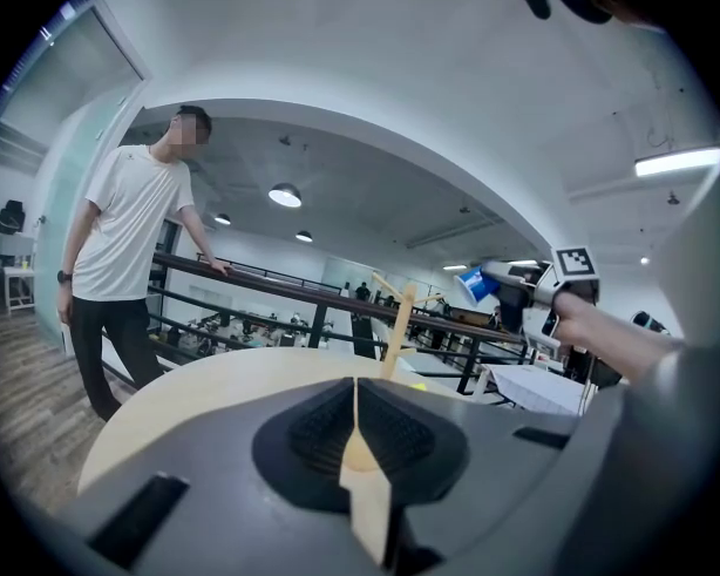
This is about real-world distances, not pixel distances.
<question>I'm wondering how far pixel (391, 196) is from pixel (452, 150).</question>
<answer>308 centimeters</answer>
<question>quick q: pixel (341, 165) under 600 centimeters from the cam?</question>
<answer>yes</answer>
<question>Can you tell me which is farther away, pixel (452, 150) or pixel (453, 259)?</question>
<answer>pixel (453, 259)</answer>
<question>What's the camera depth reading for pixel (391, 196)?</question>
<answer>394 centimeters</answer>
<question>I'd like the distance from the camera to pixel (490, 273).</question>
<answer>26 centimeters</answer>
<question>Along the viewing direction, how far away is pixel (450, 218)?</question>
<answer>418 centimeters</answer>
